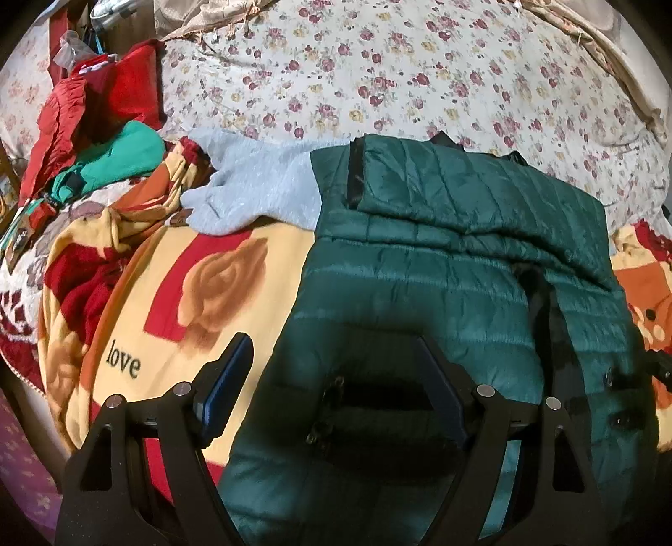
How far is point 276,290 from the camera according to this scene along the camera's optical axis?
21.7 cm

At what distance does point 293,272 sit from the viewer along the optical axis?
233 millimetres

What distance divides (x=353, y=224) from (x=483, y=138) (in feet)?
1.123

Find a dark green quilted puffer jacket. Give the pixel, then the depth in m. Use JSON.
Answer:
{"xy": [441, 261], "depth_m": 0.228}

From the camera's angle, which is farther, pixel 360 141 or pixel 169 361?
pixel 360 141

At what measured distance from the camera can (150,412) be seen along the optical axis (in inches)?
2.42

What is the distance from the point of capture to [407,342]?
0.173m

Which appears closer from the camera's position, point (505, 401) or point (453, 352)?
point (505, 401)

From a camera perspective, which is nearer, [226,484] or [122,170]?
[226,484]

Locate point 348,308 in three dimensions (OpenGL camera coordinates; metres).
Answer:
(0.012, -0.025, -0.191)

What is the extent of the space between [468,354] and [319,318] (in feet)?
0.371

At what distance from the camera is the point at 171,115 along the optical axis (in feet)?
1.501

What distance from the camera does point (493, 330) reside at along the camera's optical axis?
17.5 centimetres

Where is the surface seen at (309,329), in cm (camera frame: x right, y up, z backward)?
(-1.6, -3.7, -17.9)

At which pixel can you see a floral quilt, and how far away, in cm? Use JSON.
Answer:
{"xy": [378, 76], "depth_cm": 36.8}

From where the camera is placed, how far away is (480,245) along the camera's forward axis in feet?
0.754

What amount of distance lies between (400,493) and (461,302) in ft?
0.497

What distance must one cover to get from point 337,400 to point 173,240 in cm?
30.5

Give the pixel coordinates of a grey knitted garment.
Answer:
(256, 189)

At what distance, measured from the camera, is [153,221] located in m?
0.316
